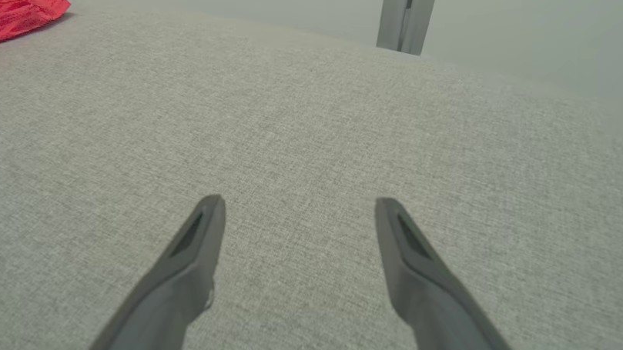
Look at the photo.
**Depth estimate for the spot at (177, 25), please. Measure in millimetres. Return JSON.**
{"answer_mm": 366}

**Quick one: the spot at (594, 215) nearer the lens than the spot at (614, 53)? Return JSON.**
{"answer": true}

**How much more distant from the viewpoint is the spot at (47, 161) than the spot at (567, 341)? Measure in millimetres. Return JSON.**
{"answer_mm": 58}

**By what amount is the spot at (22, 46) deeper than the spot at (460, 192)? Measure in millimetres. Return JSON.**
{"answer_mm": 113}

